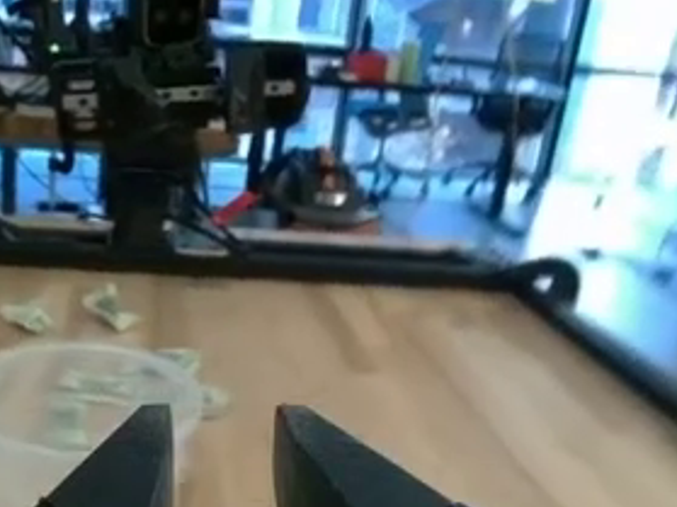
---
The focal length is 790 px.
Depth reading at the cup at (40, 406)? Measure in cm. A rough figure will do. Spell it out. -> thirty-five centimetres
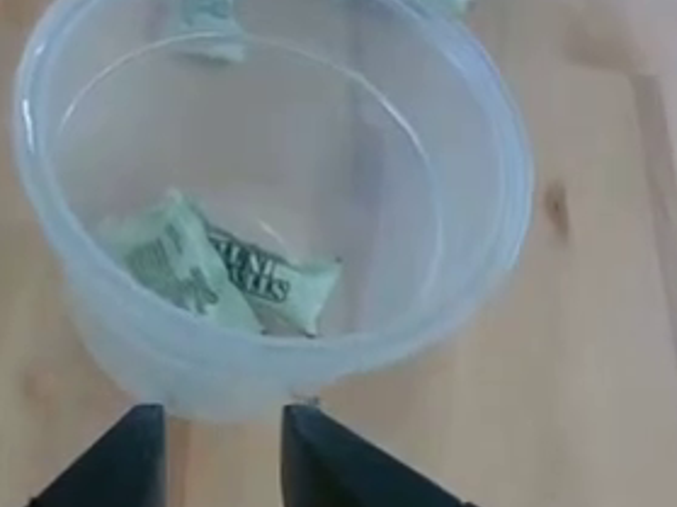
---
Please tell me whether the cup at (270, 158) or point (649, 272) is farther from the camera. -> point (649, 272)
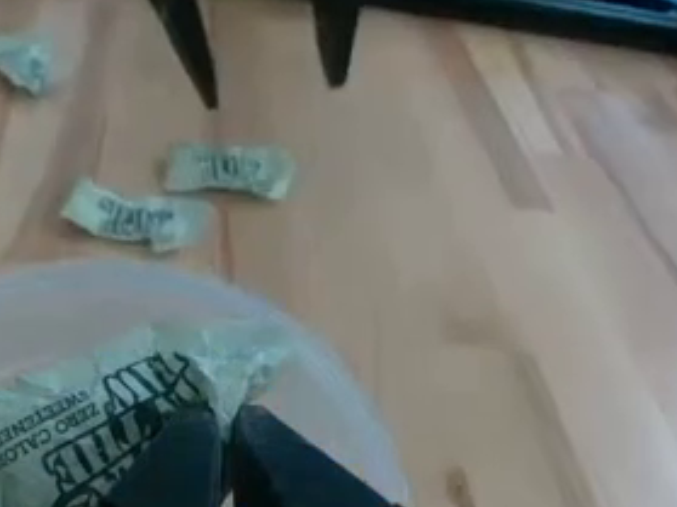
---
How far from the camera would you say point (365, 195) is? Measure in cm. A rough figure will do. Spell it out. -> thirty-eight centimetres
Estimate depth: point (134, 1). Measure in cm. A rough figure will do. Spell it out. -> forty-seven centimetres
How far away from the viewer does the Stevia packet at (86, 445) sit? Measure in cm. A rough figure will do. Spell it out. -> twelve centimetres
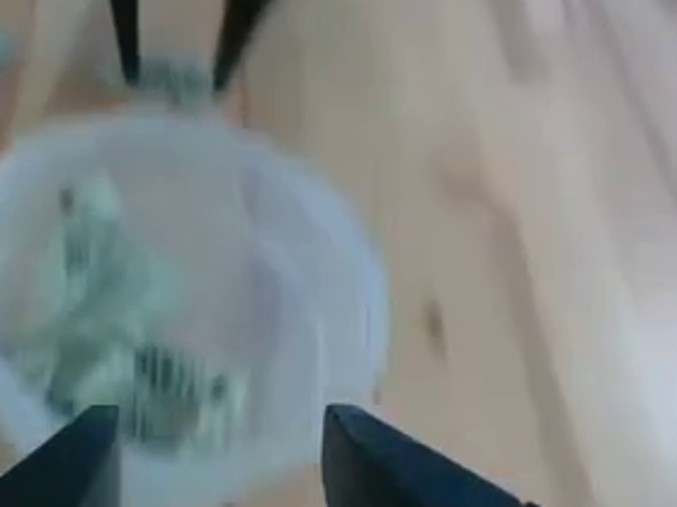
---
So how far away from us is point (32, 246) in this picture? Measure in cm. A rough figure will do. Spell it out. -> twenty centimetres
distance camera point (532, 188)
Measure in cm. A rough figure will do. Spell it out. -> thirty-nine centimetres
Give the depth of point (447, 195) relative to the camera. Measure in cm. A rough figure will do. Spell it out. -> thirty-seven centimetres
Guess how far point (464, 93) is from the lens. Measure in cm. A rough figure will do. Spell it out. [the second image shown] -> nineteen centimetres
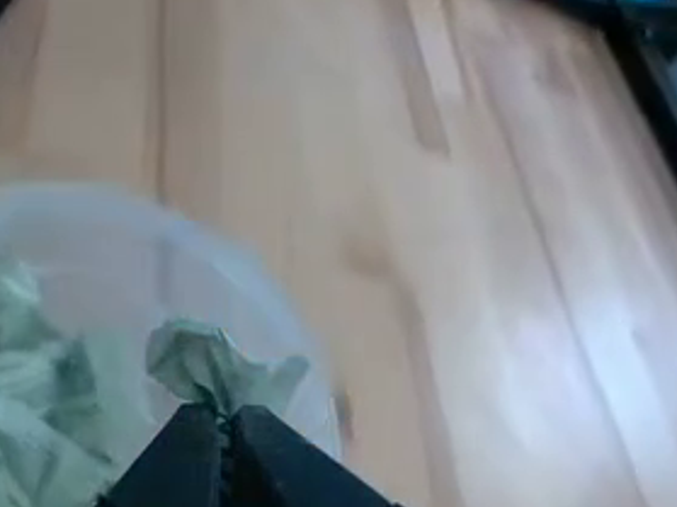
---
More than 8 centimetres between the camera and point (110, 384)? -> yes
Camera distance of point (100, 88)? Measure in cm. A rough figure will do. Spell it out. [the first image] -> fifty-four centimetres
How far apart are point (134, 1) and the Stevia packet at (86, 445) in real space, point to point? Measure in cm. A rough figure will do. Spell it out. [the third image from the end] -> forty centimetres
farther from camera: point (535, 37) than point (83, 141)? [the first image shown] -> yes
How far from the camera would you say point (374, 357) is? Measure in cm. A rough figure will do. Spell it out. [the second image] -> fifteen centimetres
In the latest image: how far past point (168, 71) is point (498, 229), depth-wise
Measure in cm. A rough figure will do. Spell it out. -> six centimetres
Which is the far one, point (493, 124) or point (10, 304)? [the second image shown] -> point (10, 304)
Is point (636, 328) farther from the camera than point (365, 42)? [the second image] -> yes
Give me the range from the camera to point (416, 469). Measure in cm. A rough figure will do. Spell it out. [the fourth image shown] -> nine centimetres
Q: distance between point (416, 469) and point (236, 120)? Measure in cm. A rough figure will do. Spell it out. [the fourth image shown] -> twenty-eight centimetres
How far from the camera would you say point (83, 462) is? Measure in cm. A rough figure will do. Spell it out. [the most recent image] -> eighteen centimetres
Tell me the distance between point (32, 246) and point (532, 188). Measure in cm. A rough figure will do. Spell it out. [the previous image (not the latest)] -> twenty-five centimetres
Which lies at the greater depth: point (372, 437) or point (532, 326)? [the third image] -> point (532, 326)
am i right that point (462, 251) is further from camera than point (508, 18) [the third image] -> no
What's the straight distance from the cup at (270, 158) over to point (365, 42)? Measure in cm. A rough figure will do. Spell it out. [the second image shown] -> five centimetres
